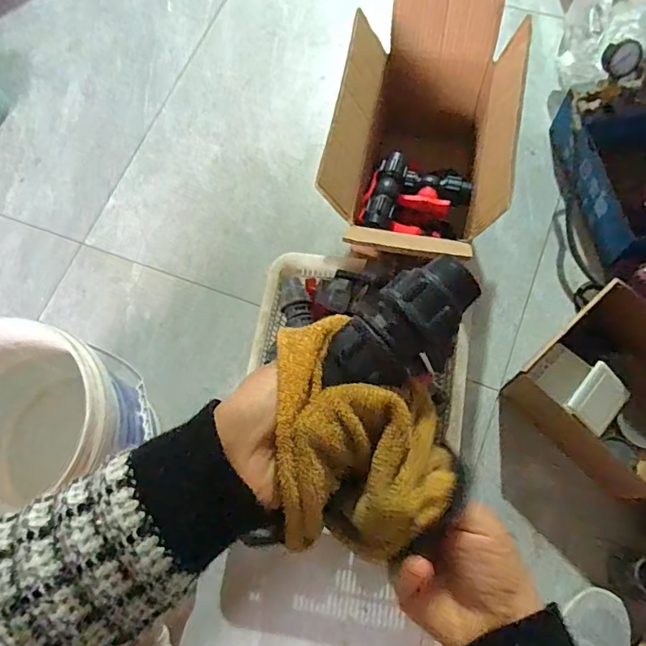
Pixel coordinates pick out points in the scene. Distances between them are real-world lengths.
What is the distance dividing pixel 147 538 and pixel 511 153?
2.027 feet

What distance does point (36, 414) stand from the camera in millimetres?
796

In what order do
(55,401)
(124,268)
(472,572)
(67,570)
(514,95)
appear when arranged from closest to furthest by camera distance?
(67,570) < (472,572) < (514,95) < (55,401) < (124,268)

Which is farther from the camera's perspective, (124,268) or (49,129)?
(49,129)

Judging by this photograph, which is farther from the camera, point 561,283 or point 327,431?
point 561,283

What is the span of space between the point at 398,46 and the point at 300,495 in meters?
0.805

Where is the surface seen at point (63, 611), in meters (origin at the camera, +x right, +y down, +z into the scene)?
(-0.131, 0.147, 0.247)

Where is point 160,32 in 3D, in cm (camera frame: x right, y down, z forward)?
(-36.7, -64.8, 119.0)

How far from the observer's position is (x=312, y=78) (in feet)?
3.594

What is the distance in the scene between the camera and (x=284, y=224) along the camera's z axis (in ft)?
3.144

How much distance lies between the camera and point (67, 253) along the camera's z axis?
3.186 ft

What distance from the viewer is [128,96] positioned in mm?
1126

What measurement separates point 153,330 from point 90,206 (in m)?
0.306

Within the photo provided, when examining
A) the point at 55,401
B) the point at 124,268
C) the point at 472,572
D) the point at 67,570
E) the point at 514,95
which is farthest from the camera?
the point at 124,268

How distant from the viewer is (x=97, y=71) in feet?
3.808

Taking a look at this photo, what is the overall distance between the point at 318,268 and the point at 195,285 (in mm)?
254

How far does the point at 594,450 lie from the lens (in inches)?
29.19

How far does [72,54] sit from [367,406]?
126.3 cm

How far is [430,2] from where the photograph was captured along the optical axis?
0.800m

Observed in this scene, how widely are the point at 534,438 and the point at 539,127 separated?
24.04 inches

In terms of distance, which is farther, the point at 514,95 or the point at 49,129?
the point at 49,129

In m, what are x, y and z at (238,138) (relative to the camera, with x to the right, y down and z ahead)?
(-0.168, -0.361, 1.036)

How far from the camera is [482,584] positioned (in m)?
0.274
